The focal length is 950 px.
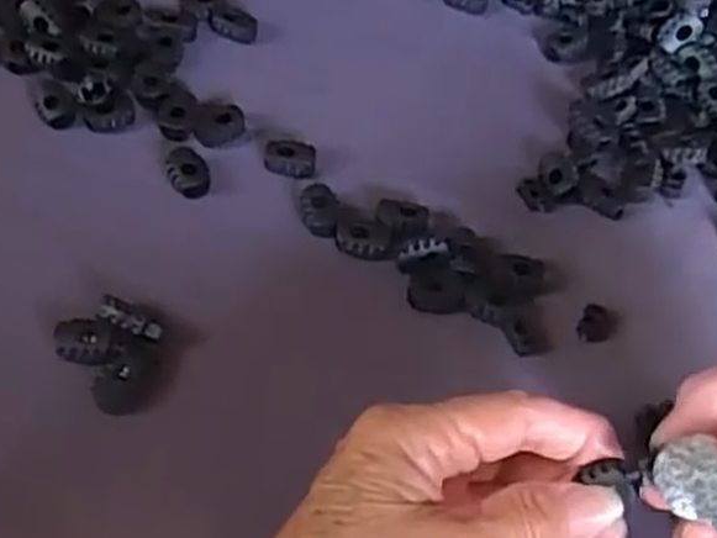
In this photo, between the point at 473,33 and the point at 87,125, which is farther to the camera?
the point at 473,33

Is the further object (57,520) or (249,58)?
(249,58)

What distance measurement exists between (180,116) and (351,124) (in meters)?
0.078

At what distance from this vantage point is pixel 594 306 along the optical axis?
0.386m

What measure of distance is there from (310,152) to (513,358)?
0.409 feet

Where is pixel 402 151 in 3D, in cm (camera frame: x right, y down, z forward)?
(2.0, -5.3, 43.4)

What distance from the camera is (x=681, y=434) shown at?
278 millimetres

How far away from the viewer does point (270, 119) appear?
431 mm

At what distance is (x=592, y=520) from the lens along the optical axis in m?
0.283

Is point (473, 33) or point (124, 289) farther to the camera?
point (473, 33)

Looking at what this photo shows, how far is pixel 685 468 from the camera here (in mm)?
269

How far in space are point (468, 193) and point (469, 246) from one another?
1.35 inches

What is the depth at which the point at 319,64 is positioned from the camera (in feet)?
1.494

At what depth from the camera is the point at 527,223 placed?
0.409 metres

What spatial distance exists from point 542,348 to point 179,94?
19.6 centimetres

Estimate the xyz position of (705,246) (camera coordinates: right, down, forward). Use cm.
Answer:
(14.8, -1.0, 41.5)

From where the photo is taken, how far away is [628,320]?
38.9cm

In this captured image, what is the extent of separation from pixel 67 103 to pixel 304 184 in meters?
0.112

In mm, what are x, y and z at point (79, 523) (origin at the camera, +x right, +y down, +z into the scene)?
(-104, 95, 350)

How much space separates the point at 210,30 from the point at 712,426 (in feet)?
0.967

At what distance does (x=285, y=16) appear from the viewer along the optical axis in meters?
0.470

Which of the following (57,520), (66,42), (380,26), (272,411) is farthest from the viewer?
(380,26)

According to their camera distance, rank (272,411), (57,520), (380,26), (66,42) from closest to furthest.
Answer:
(57,520) < (272,411) < (66,42) < (380,26)
